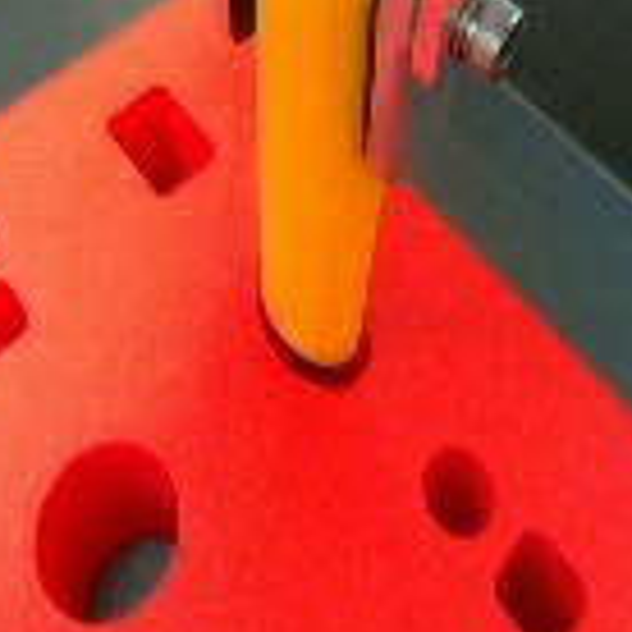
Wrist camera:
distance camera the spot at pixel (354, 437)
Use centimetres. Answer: 19.1
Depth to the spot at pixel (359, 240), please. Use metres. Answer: 0.163
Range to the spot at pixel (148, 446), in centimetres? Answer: 18.8
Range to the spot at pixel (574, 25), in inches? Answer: 11.2
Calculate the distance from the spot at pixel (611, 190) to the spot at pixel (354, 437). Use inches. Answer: 6.4
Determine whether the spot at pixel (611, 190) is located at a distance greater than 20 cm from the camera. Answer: Yes.
